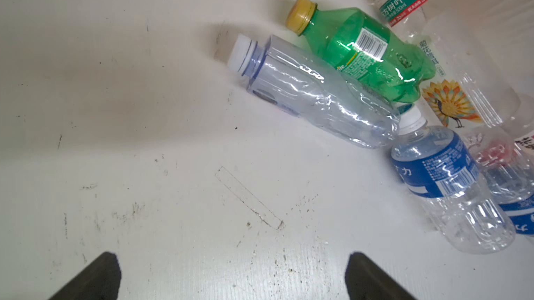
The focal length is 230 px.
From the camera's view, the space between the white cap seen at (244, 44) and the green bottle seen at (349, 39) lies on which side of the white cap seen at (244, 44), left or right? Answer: right
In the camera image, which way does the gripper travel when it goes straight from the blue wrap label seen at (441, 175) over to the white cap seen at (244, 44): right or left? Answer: left
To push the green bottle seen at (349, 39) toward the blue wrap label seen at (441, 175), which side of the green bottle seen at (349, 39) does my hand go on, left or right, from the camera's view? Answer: left
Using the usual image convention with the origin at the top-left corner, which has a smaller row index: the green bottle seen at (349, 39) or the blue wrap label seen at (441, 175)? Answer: the green bottle
